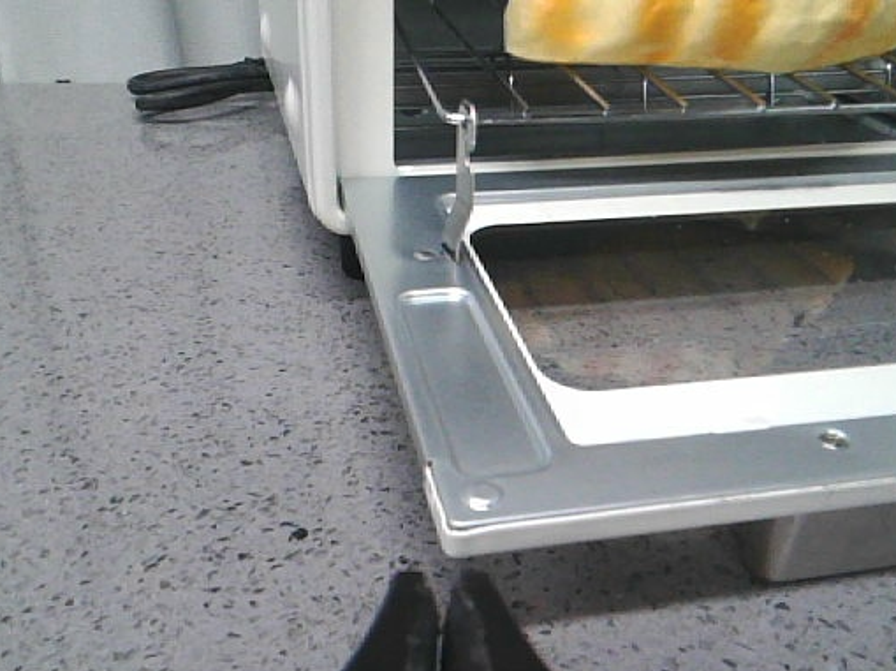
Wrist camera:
What's the move from fingertips to the bread, per gripper axis?
a. right by 10 centimetres, then down by 8 centimetres, then forward by 17 centimetres
b. right by 10 centimetres, then up by 8 centimetres, then forward by 17 centimetres
c. left by 10 centimetres, then down by 8 centimetres, then forward by 17 centimetres
d. left by 10 centimetres, then up by 8 centimetres, then forward by 17 centimetres
Answer: b
